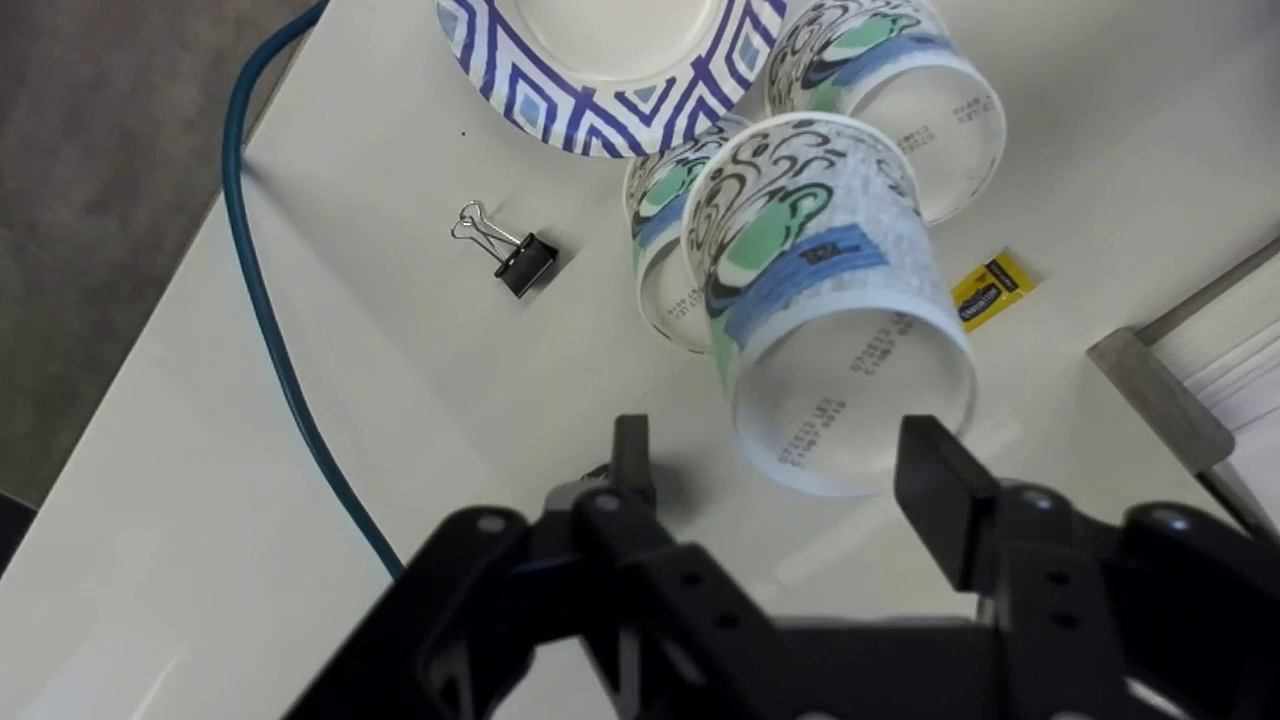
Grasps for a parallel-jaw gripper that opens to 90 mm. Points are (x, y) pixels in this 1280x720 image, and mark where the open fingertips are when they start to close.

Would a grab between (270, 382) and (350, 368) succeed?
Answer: Yes

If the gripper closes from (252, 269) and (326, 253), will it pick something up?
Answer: No

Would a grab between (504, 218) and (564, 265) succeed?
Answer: Yes

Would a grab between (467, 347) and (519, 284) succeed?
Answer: No

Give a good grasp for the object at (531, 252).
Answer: [[490, 284], [554, 224]]

